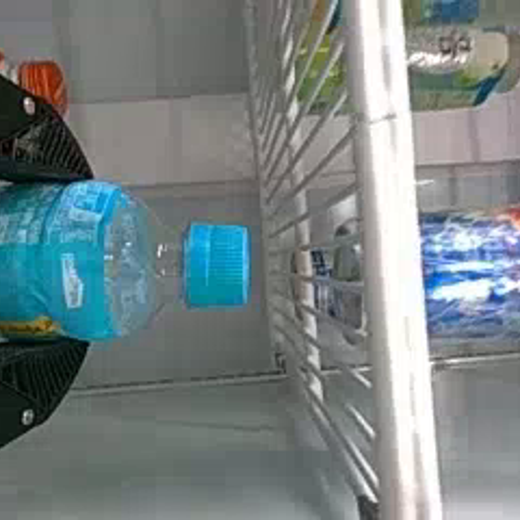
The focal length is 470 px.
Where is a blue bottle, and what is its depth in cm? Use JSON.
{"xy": [31, 261], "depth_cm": 15.4}
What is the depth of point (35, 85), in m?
0.29
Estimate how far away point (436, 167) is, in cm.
46.8
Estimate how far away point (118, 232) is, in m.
0.17
